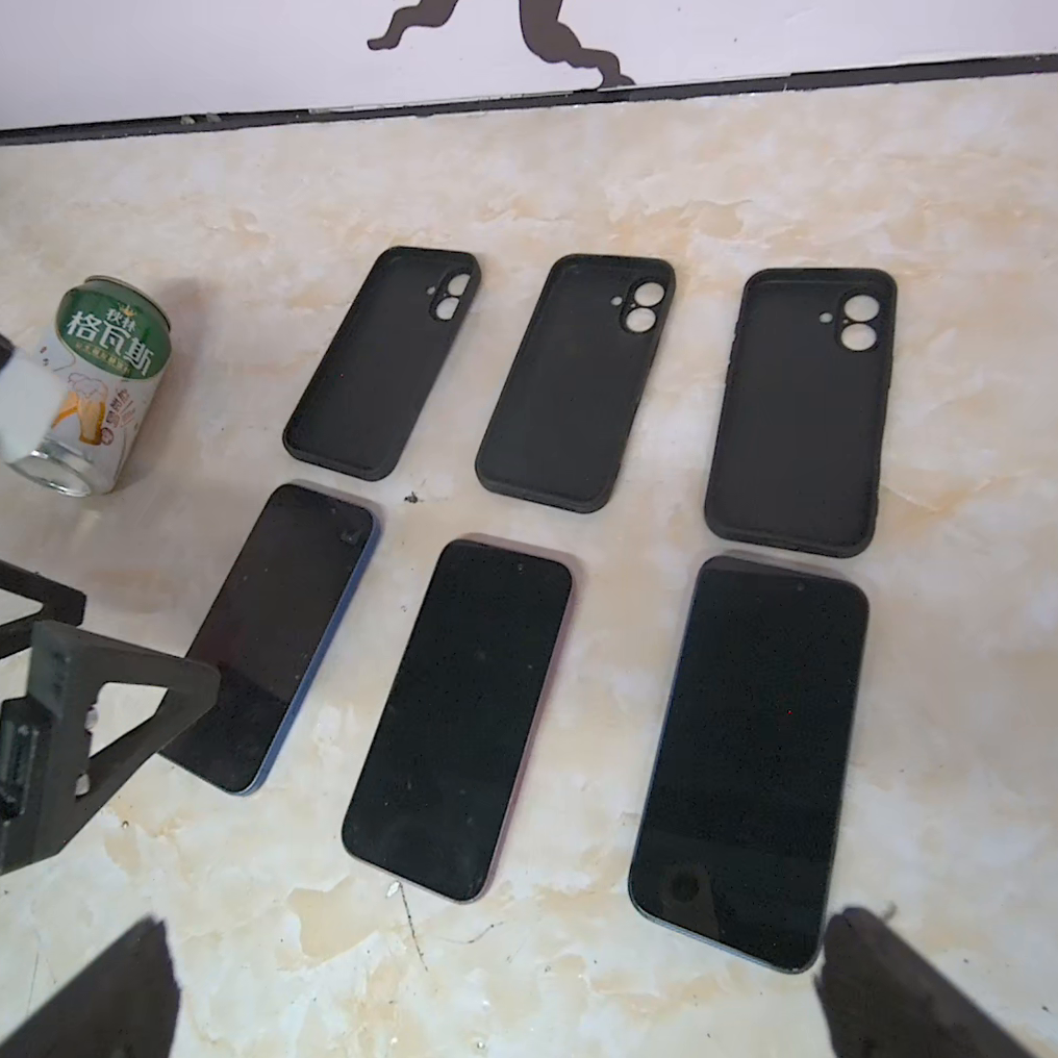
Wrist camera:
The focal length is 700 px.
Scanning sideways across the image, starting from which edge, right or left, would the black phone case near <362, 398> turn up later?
Right.

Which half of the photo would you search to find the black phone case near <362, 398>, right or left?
Left.

